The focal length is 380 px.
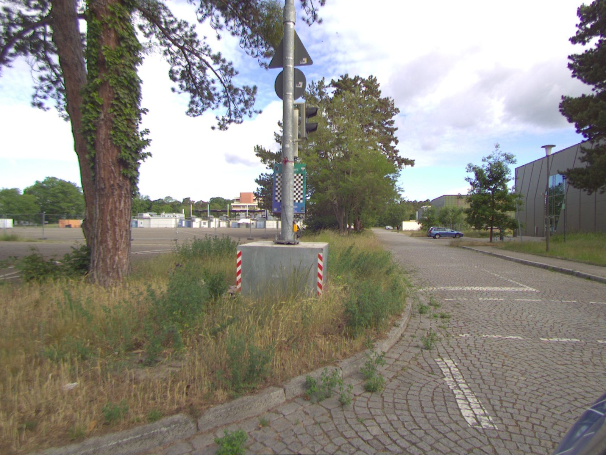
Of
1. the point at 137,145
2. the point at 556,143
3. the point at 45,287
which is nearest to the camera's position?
the point at 45,287

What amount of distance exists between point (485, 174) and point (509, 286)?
2297 centimetres

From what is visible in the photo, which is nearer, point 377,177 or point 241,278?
point 241,278

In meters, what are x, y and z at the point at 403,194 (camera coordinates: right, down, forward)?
(9.16, -2.90, 34.55)

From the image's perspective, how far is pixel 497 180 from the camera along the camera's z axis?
29.9m

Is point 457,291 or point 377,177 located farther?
point 377,177

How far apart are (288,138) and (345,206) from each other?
31.3 meters

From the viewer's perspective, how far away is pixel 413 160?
47792 mm

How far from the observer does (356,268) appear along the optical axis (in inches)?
317

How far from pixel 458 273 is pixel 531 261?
698 cm

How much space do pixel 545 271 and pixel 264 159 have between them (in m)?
35.3

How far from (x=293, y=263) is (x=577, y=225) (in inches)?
1595

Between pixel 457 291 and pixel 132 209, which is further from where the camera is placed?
pixel 457 291

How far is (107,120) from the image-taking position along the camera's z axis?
6384 mm

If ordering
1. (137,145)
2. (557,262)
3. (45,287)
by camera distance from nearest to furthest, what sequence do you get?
1. (45,287)
2. (137,145)
3. (557,262)

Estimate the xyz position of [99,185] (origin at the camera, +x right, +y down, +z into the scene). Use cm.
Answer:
(-357, -71, 651)

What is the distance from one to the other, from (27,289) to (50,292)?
1.54 meters

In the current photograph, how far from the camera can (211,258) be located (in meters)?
9.74

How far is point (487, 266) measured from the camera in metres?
14.0

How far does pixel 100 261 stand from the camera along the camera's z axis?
6.56 metres

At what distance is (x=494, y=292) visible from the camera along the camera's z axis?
337 inches

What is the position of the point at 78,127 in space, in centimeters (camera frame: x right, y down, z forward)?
(-382, -162, 630)

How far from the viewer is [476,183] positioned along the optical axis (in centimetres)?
3165
